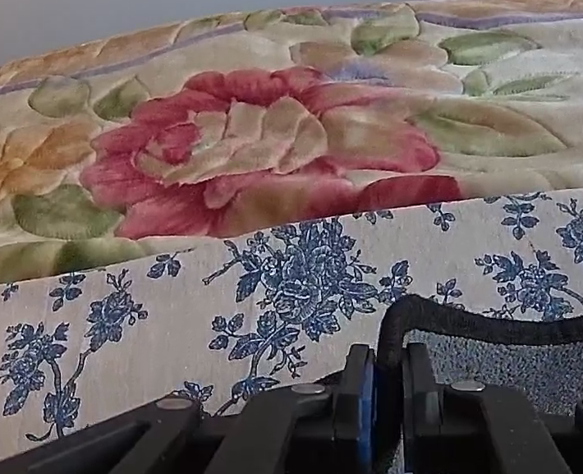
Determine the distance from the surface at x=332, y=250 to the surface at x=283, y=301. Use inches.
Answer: Somewhere around 1.5 in.
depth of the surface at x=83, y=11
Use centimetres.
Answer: Approximately 136.3 cm.
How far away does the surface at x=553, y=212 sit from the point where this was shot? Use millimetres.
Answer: Maybe 286 mm.
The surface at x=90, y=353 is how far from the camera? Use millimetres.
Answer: The surface at x=90, y=353 sits about 252 mm away.
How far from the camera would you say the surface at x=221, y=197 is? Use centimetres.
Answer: It's roughly 38.5 cm from the lens.
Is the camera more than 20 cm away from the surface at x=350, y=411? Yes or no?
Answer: No.
